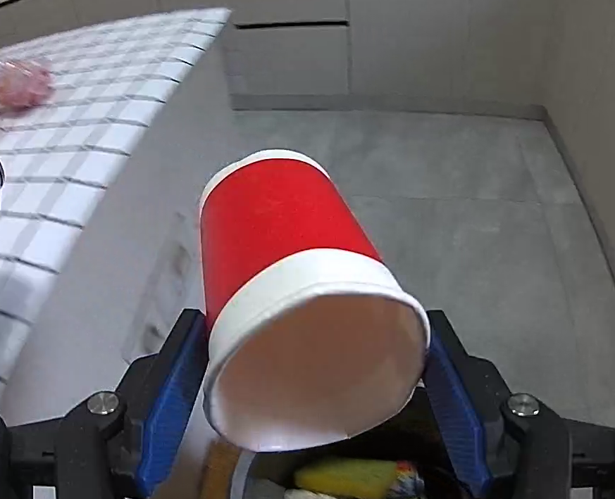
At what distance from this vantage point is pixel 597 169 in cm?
120.1

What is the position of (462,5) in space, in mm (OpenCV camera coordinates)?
(580, -894, 1347)

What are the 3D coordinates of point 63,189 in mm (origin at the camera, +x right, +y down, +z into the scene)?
(-178, -40, 278)

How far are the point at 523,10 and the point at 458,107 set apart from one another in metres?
0.52

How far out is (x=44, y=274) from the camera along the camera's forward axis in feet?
0.75

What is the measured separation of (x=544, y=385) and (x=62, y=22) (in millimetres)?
2295

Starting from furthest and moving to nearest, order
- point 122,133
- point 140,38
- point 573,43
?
1. point 573,43
2. point 140,38
3. point 122,133

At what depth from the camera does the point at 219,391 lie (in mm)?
94

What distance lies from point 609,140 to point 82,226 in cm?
142.6

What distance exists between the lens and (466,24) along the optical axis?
4.607ft

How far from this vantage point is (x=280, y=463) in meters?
0.39

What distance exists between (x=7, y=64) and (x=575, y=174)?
5.497 ft

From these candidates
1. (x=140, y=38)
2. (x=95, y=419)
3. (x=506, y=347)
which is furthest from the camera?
(x=506, y=347)

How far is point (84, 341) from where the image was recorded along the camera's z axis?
0.28 metres

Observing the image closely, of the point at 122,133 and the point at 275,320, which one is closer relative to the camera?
the point at 275,320

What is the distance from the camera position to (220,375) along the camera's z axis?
9.0cm

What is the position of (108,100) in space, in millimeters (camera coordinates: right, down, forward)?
(-187, -135, 358)

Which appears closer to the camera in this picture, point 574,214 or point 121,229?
point 121,229

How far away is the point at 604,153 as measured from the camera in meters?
1.14

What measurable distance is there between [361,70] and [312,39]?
0.24 m

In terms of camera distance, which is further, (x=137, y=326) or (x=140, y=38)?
(x=140, y=38)

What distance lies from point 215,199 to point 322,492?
1.430 ft

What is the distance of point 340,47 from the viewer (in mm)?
1573
